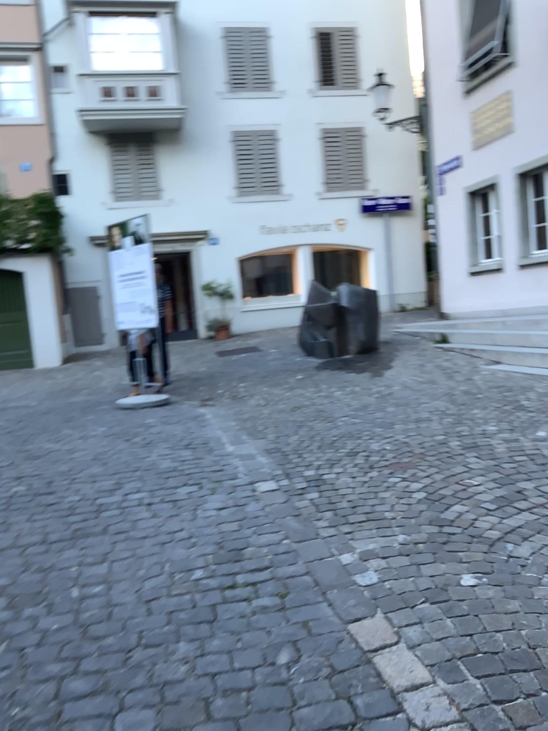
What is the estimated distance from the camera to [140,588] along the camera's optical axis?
2.75 m

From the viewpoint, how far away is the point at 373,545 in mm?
2922

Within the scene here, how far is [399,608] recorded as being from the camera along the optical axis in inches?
92.7

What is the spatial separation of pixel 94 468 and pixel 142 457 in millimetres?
400

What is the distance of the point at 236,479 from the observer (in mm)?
4168

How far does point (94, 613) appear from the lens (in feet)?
8.38

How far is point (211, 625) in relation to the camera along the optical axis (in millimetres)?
2387

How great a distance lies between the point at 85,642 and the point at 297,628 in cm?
81

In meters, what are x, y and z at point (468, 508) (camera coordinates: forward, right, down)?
(3.19, 1.02, 0.79)

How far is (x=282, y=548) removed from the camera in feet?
9.92

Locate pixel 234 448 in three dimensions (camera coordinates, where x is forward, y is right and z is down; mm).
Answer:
(4965, -314, 735)

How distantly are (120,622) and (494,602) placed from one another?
1465 millimetres

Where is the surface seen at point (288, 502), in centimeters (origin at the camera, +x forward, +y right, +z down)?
(364, 9, 86)

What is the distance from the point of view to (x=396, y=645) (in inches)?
83.7

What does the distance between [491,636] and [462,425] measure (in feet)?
9.01

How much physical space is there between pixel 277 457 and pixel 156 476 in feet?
2.93

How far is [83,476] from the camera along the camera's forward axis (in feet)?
14.7
